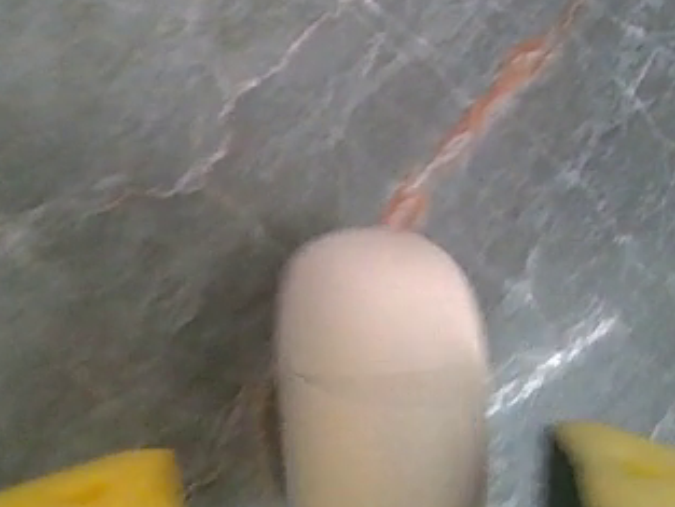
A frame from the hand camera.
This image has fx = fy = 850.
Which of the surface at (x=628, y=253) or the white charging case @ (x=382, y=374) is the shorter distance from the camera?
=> the white charging case @ (x=382, y=374)
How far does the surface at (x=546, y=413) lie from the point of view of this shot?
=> 14.4 centimetres
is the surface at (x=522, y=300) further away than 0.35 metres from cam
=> no
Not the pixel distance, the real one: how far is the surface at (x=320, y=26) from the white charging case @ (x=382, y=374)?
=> 6.1 centimetres
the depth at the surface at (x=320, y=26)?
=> 12.8 centimetres
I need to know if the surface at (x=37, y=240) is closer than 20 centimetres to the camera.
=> yes
